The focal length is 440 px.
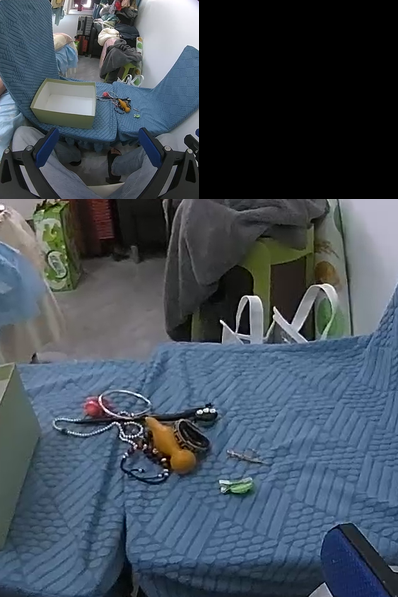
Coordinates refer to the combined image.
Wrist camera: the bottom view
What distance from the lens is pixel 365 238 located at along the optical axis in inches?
35.55

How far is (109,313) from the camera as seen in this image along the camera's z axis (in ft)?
5.07

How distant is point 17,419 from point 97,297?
4.195ft

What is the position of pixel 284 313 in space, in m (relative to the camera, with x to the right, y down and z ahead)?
(0.217, -0.210, 1.060)

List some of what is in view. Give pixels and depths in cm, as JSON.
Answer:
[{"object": "red bead", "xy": [93, 408], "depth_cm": 52.9}]

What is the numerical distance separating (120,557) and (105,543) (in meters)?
0.02

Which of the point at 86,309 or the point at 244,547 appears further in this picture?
the point at 86,309

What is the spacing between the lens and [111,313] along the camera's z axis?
5.064ft

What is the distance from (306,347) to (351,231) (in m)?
0.53

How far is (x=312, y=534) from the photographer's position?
413 millimetres

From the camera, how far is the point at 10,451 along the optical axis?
423 mm

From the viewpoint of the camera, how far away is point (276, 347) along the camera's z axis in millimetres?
648

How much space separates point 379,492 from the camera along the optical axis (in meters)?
0.45

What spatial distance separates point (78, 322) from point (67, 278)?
27.9 cm

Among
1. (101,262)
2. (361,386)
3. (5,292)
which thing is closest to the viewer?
(361,386)

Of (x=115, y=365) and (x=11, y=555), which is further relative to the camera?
(x=115, y=365)

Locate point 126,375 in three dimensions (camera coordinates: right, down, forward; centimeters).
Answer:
(-10.2, -3.2, 60.2)

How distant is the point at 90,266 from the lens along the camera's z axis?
1.86 meters
